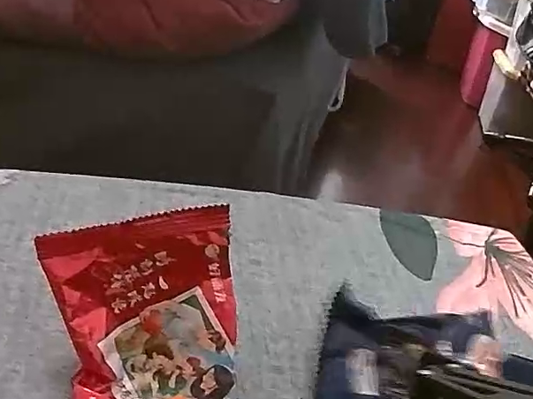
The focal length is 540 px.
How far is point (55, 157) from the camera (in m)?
0.60
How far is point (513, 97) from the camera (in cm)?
182.1
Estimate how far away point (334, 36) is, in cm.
51.8
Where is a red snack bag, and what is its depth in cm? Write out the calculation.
Pixel: (141, 289)
Edge pixels: (73, 342), (235, 310)
Size in pixels = sqrt((235 - 73)^2 + (342 - 310)^2) = 165 px
Real size ≈ 7.5 cm
Distance from the camera = focal length * real size / size in pixels = 540 * 7.5 / 165 = 24.5 cm
